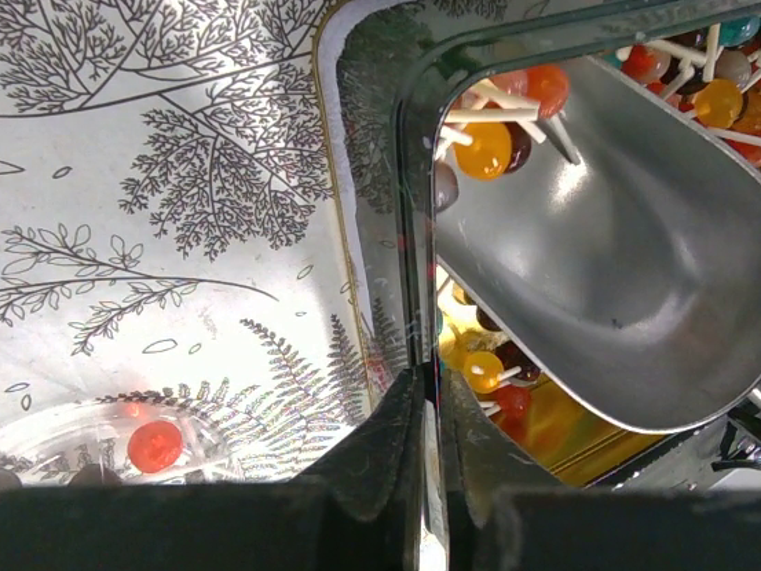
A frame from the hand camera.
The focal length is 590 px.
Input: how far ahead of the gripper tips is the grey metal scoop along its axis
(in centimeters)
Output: 5.6
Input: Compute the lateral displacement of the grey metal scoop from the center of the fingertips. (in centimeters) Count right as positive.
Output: 6.1
